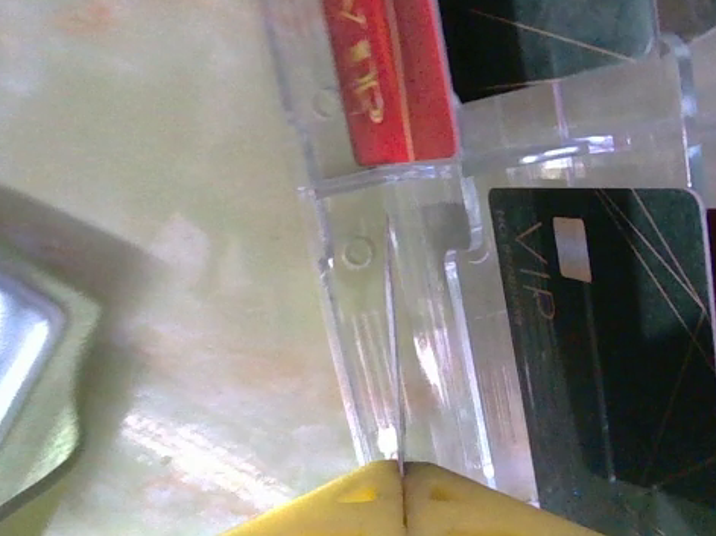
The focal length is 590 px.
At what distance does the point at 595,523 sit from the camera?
0.343 ft

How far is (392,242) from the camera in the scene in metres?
0.146

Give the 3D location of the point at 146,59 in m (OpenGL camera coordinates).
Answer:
(-0.049, 0.048, -0.138)

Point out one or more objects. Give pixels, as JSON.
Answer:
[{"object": "clear plastic tray", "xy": [359, 260]}]

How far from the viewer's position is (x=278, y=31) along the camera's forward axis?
0.450ft

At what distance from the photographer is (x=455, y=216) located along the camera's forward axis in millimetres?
141

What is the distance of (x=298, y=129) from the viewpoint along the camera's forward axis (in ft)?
0.464

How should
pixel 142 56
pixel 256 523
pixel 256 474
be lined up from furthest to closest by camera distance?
pixel 256 474 → pixel 142 56 → pixel 256 523

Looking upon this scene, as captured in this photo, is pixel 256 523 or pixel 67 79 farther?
pixel 67 79

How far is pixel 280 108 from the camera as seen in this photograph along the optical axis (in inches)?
5.54

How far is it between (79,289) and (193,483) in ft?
0.191

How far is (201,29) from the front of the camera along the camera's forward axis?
13.7 cm

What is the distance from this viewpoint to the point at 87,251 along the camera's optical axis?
0.146 metres

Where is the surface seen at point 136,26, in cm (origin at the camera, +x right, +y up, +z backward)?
(-5.0, 5.5, -13.7)

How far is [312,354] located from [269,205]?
0.129ft

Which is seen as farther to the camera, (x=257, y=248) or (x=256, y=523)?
(x=257, y=248)

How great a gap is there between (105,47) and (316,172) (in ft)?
0.182

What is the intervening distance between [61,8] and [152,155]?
3.7 cm
